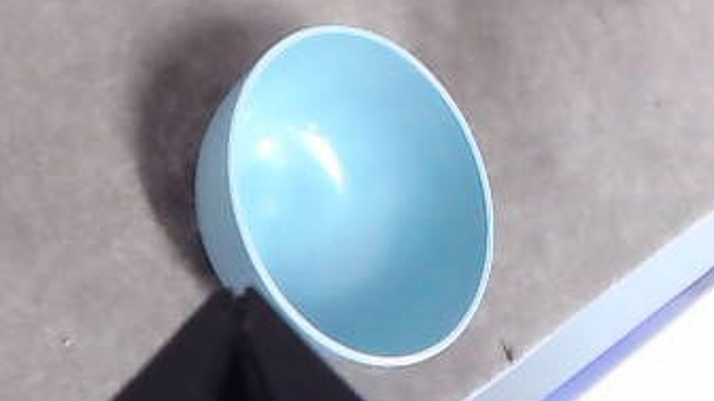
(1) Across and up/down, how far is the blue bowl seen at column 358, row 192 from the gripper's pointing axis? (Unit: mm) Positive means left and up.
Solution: (-49, -89)
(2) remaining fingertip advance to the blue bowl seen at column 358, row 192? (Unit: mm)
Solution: 249
